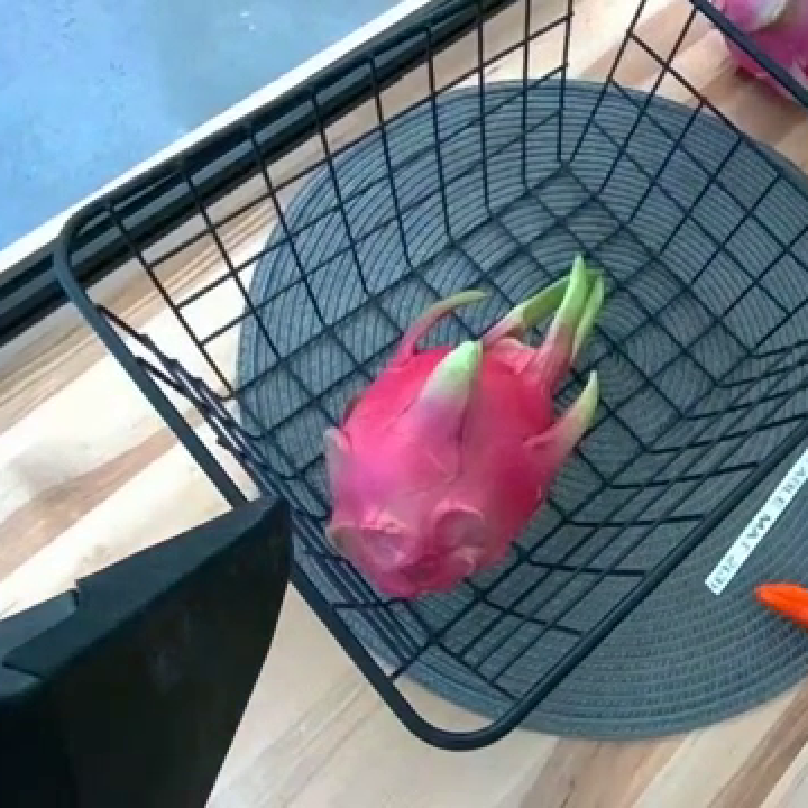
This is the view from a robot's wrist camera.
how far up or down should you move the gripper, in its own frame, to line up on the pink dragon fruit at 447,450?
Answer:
Move the gripper 5.1 cm down.
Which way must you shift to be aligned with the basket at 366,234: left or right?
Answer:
It's left for the basket at 366,234.
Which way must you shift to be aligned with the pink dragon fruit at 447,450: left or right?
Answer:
It's left for the pink dragon fruit at 447,450.
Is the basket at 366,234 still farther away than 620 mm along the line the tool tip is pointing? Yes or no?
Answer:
No
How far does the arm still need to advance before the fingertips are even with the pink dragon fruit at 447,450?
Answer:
Still 15.4 cm.
